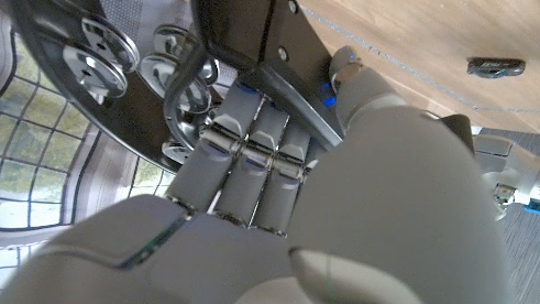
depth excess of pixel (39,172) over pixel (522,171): 22.6 cm
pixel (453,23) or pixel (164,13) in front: pixel (453,23)
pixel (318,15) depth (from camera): 45.3 cm
